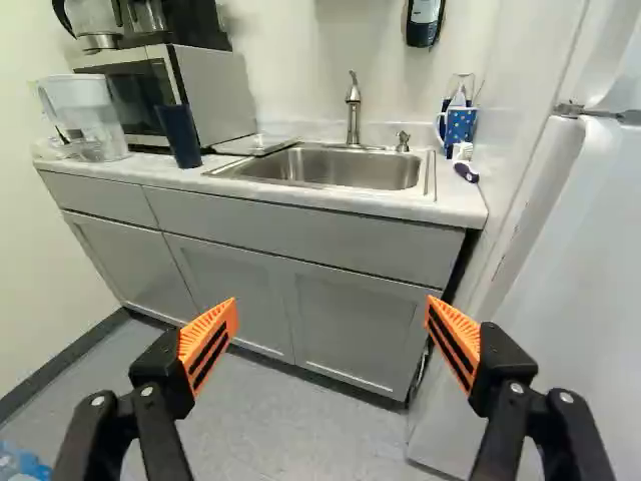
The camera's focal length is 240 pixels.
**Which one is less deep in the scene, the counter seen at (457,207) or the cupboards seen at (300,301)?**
counter

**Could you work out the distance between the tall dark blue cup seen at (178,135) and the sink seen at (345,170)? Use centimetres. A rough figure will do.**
57

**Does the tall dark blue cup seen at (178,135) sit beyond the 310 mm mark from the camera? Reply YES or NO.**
YES.

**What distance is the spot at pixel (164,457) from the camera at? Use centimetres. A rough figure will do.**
8

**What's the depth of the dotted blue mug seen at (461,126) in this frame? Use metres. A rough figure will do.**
0.74

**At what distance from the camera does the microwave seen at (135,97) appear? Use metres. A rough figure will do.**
0.79

